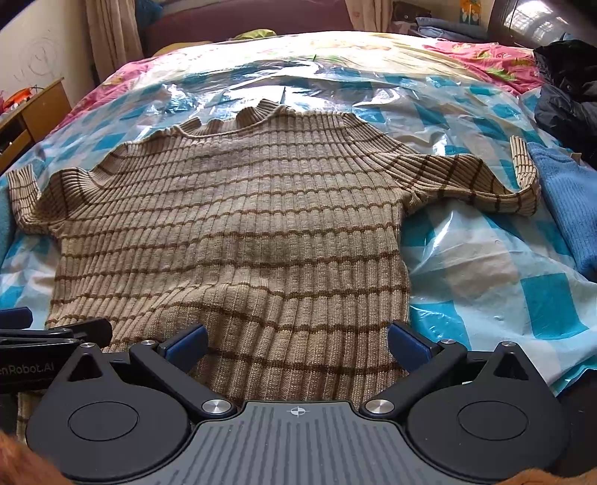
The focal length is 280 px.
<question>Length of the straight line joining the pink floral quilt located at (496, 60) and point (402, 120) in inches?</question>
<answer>25.3</answer>
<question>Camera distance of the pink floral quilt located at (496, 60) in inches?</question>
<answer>20.6</answer>
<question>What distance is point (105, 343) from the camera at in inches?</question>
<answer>5.4</answer>
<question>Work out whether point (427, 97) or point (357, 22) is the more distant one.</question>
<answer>point (357, 22)</answer>
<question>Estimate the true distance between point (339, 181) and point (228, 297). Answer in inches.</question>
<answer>6.1</answer>
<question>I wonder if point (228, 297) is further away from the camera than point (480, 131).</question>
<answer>No</answer>
